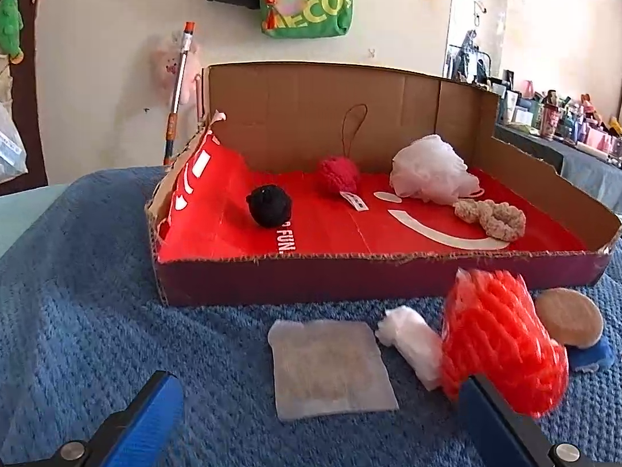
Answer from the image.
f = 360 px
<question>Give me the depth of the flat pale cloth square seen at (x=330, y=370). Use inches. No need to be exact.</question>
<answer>~7 inches</answer>
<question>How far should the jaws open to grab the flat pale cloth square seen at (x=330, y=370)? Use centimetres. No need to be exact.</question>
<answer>~6 centimetres</answer>
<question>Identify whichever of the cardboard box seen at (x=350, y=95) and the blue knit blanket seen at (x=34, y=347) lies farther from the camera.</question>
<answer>the cardboard box</answer>
